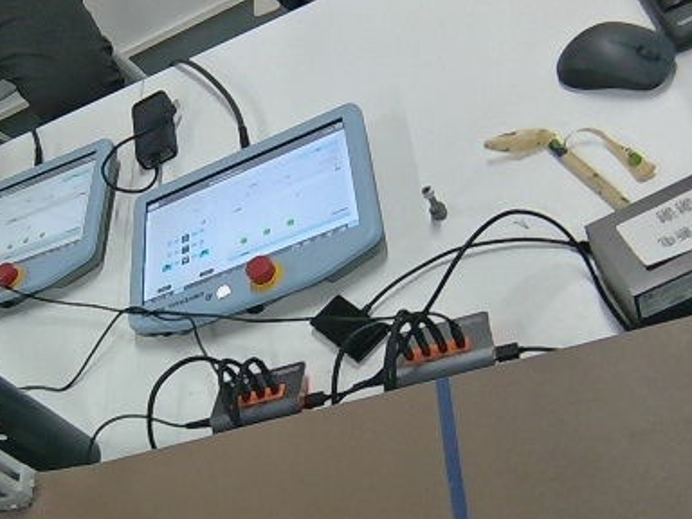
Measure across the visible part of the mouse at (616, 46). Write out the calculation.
Physical span ≈ 6.4 cm
Edges: (616, 22), (616, 87)
Span in pixels = 87 - 22 = 65 px
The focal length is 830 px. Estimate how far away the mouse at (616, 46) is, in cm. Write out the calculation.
Depth = focal length * physical span / span in pixels = 830 * 6.4 / 65 = 81.7 cm
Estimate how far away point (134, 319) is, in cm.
91.5
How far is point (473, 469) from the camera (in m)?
0.560
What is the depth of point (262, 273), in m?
0.827
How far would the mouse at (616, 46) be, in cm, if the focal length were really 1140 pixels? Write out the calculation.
Depth = focal length * physical span / span in pixels = 1140 * 6.4 / 65 = 112.2 cm
